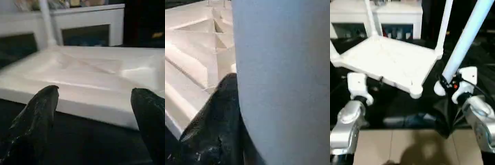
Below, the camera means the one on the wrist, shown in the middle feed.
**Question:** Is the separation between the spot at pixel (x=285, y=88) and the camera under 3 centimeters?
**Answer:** no

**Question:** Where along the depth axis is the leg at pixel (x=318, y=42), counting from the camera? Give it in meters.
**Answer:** 0.049 meters

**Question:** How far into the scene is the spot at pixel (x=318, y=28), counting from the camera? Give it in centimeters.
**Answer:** 4.7 centimeters

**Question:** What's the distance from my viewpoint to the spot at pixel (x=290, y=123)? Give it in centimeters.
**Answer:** 6.3 centimeters

